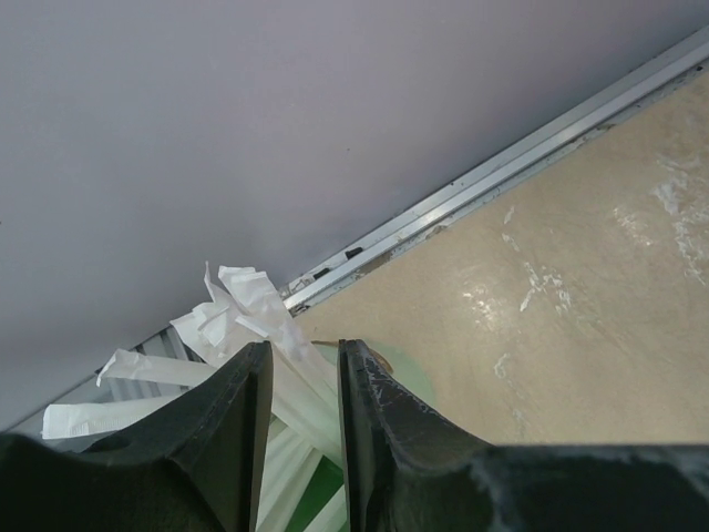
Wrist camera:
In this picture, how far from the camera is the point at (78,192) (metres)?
0.216
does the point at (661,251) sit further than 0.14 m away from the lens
Yes
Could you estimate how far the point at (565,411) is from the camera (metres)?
0.327
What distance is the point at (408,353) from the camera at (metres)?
0.366
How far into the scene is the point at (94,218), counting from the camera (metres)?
0.238
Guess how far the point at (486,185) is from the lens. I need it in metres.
0.372
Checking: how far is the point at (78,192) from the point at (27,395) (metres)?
0.303
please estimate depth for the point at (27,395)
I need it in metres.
0.415
